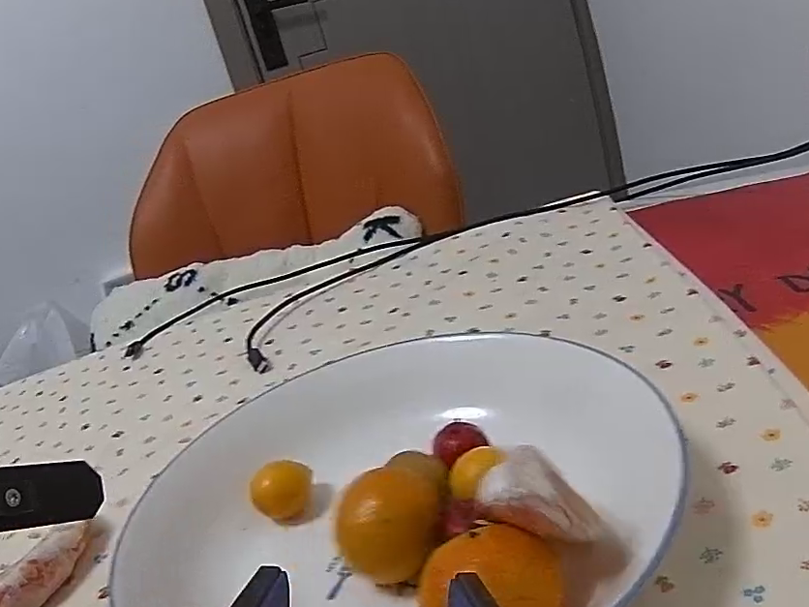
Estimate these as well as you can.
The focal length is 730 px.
Could you tell me whether the round fruit seen at 390,509 would fit into a gap 8 cm wide?
yes
I want to know how far the round fruit seen at 390,509 is from the camera. Answer in cm.
23.4 cm
